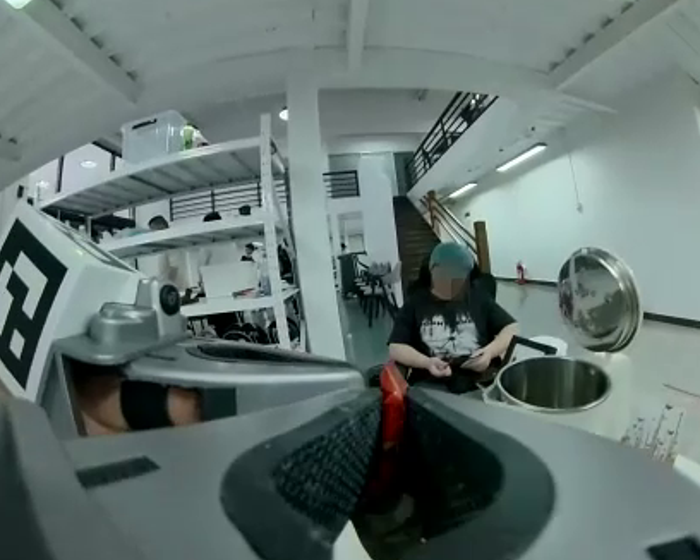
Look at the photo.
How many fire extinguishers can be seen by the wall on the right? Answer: There is one fire extinguisher.
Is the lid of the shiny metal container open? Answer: Yes, the lid is open.
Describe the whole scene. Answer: A robot gripper fills the foreground of a large white indoor space, with something red between its jaws. A person in a dark printed T-shirt sits facing it, beside a shiny metal container. Behind them are white shelves, a pillar and a staircase with railings.
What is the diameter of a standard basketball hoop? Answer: About 45 cm (18 inches)
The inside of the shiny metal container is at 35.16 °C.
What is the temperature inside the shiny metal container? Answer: 35.16 °C
Hey, which is nearer the camera, the surface at column 404, row 35 or the kettle at pixel column 555, row 385? Answer: the kettle at pixel column 555, row 385
With the surface at column 580, row 241 as zero, what's the depth of the surface at column 500, row 237 (centimeters)? Answer: 210 centimetres
